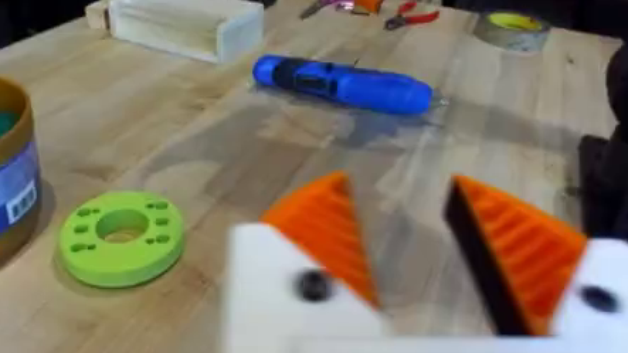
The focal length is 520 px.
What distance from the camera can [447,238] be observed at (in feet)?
1.40

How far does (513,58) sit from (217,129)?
464mm

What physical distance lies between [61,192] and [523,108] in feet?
1.69

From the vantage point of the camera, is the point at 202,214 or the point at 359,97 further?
the point at 359,97

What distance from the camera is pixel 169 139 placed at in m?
0.51

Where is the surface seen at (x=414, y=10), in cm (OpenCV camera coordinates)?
(17.3, -28.7, 89.6)

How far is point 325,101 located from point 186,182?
0.706ft

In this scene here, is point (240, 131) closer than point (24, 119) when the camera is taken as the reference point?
No

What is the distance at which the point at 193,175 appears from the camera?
46.4 cm

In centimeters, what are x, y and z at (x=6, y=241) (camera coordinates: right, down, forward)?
(-21.5, 4.6, 34.8)

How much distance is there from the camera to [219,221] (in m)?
0.42

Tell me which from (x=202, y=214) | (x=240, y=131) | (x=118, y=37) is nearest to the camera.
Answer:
(x=202, y=214)

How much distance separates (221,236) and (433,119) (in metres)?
0.30

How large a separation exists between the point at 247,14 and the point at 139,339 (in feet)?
1.56

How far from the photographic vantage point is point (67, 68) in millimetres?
615

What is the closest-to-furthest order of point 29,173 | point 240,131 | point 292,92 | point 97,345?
point 97,345, point 29,173, point 240,131, point 292,92

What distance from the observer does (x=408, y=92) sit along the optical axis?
22.00 inches

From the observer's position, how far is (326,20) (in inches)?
32.90

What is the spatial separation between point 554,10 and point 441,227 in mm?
1727

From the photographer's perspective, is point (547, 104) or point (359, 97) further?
point (547, 104)

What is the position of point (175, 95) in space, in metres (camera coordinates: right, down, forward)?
(-0.161, -0.093, 0.584)

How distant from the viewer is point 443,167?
0.51 metres

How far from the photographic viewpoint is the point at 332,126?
555 millimetres
